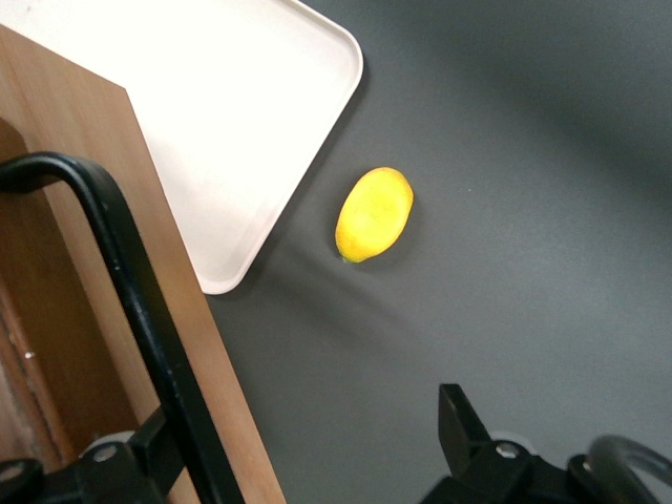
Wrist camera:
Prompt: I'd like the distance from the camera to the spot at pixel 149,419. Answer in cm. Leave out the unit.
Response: 11.6

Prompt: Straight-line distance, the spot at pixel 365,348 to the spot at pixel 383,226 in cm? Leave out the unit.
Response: 12.6

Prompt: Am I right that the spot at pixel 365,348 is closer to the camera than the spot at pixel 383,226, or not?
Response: No.

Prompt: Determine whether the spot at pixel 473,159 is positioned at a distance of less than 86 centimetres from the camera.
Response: Yes.

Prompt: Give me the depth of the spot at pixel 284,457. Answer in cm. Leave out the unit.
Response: 41.1

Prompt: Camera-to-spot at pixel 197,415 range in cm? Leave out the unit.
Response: 11.7

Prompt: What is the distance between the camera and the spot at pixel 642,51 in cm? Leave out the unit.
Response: 33.2

